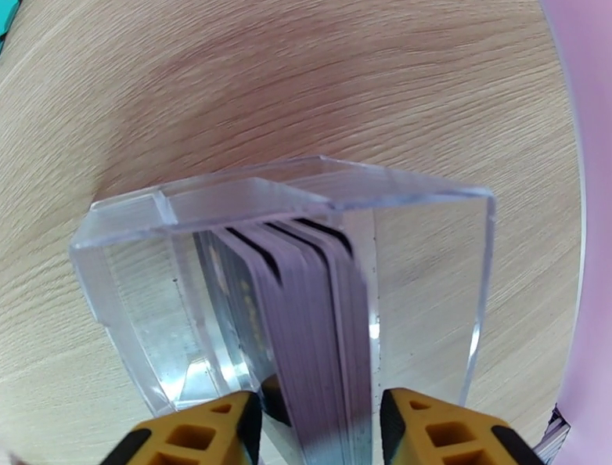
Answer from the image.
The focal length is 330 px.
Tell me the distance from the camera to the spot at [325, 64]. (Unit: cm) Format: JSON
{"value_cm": 10.6}
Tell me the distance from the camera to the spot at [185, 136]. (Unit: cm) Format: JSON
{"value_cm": 10.6}
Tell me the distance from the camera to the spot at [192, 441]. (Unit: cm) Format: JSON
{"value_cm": 6.7}
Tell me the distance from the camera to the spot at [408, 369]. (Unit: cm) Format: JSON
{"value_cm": 15.6}
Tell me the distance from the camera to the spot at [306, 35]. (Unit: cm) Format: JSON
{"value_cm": 10.1}
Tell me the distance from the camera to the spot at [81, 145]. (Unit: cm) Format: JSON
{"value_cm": 9.9}
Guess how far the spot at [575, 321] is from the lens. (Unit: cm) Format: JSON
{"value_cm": 18.2}
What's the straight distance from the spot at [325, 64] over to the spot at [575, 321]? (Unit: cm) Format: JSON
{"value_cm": 25.5}
